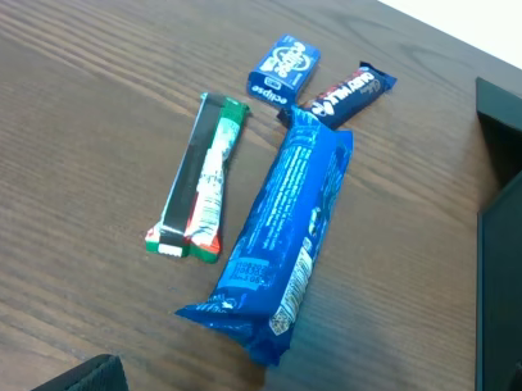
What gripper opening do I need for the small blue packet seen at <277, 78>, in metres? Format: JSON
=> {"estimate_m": 0.04}
